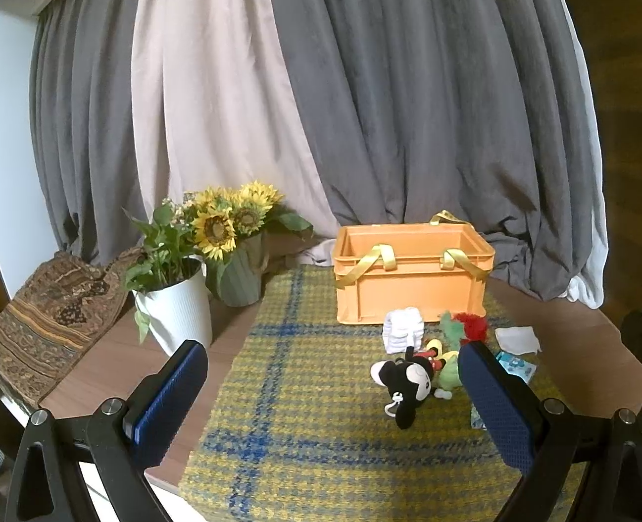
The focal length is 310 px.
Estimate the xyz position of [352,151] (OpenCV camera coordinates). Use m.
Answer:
(0.069, -0.244, 0.646)

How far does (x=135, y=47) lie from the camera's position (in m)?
0.56

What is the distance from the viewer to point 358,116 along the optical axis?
63.7cm

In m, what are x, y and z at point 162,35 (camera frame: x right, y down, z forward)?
(-0.433, -0.596, 0.562)

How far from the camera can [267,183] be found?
2.358 ft

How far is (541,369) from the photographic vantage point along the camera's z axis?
37.1 centimetres

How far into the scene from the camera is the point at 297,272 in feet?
2.48

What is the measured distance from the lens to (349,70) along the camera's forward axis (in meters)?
0.58

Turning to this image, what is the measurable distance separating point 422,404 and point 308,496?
0.20m

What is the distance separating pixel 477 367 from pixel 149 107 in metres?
0.89

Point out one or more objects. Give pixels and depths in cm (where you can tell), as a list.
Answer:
- black-and-white mouse plush (408, 385): 34.5 cm
- white rolled cloth (403, 330): 44.7 cm
- patterned brown cloth (49, 315)
- orange crate (411, 278): 51.6 cm
- green plant (178, 305): 46.7 cm
- yellow-and-blue plaid mat (317, 439): 33.9 cm

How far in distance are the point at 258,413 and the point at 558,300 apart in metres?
0.67

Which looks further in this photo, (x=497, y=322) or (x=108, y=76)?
(x=108, y=76)

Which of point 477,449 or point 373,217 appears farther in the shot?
point 373,217

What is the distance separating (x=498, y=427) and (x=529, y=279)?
696 millimetres

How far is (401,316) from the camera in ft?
1.48

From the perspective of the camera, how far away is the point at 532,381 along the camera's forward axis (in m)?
0.35

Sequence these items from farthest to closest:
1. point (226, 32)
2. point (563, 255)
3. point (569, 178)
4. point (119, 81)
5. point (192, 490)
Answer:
1. point (119, 81)
2. point (226, 32)
3. point (563, 255)
4. point (569, 178)
5. point (192, 490)
